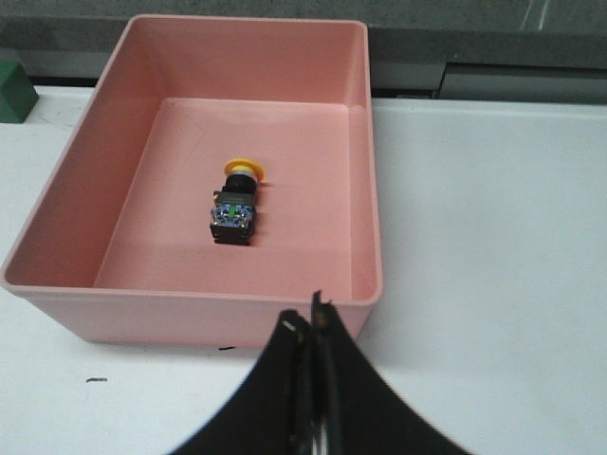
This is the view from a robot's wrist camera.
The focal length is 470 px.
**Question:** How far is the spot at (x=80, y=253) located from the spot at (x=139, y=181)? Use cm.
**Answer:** 11.4 cm

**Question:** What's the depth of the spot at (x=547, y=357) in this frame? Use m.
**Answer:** 0.365 m

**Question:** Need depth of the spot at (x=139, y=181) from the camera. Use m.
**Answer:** 0.467 m

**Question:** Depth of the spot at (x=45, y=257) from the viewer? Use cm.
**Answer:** 33.1 cm

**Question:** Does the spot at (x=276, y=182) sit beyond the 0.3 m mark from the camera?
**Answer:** Yes

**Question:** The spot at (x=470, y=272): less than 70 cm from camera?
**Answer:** Yes

